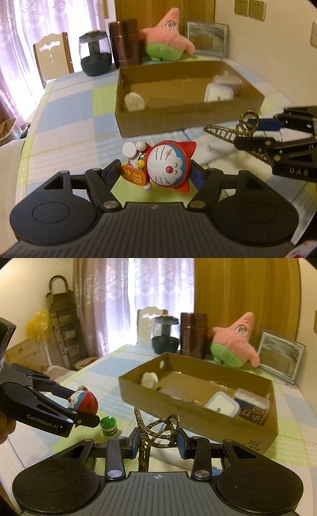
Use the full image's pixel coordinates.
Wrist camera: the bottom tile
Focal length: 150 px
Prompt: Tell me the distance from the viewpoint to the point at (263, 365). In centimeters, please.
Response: I'd estimate 48.9 centimeters.

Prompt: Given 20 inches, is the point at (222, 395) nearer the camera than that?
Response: yes

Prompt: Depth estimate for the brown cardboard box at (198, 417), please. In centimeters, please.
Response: Its depth is about 24.4 centimeters.

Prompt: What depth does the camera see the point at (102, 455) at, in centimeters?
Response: Somewhere near 8.5 centimeters.

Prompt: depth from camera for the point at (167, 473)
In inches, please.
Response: I'd estimate 2.3 inches.

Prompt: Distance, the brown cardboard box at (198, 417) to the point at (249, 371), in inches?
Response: Approximately 15.5 inches.

